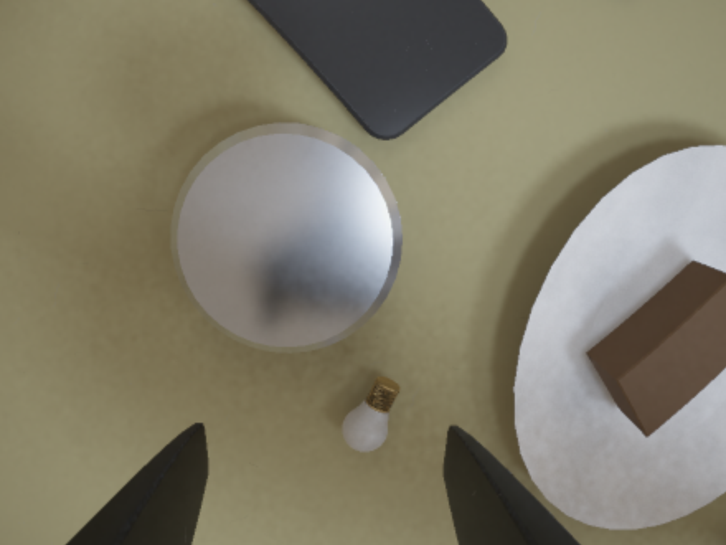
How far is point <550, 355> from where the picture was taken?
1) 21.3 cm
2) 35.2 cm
1
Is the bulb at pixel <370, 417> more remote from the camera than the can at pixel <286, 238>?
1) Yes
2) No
1
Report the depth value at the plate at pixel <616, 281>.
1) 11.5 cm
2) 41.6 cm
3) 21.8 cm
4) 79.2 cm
3
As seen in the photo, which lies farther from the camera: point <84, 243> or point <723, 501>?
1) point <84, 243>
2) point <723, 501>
2
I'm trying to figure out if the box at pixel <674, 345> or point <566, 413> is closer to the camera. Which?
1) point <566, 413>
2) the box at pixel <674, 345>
2
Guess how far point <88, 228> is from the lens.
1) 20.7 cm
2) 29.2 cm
1
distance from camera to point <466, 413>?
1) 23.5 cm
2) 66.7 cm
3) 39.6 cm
1
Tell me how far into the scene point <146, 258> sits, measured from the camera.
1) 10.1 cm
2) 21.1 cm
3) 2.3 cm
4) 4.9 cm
2
